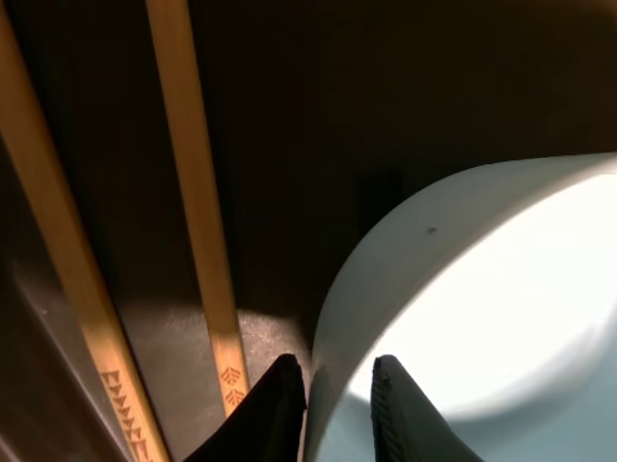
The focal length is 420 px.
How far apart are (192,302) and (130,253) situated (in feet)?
0.06

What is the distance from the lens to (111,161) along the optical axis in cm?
9.0

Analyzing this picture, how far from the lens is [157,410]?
113 millimetres

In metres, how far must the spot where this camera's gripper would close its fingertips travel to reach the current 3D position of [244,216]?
0.04

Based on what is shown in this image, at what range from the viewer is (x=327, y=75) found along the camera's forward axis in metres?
0.09

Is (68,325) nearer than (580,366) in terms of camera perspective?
Yes

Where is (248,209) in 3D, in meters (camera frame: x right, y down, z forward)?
(-0.014, -0.005, 0.099)

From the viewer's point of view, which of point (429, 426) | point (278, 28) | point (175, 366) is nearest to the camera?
point (429, 426)

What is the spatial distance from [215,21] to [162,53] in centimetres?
1.2

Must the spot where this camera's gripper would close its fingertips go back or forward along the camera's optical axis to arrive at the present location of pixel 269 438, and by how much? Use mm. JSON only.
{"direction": "back", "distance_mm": 32}

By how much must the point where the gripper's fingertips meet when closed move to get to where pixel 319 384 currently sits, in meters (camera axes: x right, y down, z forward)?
(-0.002, -0.003, -0.012)

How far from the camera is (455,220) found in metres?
0.08

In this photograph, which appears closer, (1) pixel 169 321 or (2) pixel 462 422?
(1) pixel 169 321

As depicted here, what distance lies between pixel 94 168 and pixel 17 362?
0.168 feet

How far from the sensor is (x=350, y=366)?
0.07m

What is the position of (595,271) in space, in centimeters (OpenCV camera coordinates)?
(8.0, 1.1, 11.2)

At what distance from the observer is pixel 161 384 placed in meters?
0.11

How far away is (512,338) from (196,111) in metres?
0.11

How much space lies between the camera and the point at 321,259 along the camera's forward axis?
0.11 metres

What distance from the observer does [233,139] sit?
9.3 cm

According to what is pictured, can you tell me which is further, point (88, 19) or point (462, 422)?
point (462, 422)

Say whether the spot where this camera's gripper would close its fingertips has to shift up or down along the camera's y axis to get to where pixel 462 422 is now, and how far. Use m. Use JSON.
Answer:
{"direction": "down", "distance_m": 0.027}

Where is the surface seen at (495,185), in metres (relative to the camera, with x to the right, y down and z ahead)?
(0.039, -0.010, 0.085)

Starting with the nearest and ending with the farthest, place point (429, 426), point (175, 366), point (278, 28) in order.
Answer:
point (429, 426) < point (278, 28) < point (175, 366)

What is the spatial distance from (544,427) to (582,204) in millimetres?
72

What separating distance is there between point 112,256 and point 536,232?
10.6 centimetres

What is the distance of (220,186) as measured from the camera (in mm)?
97
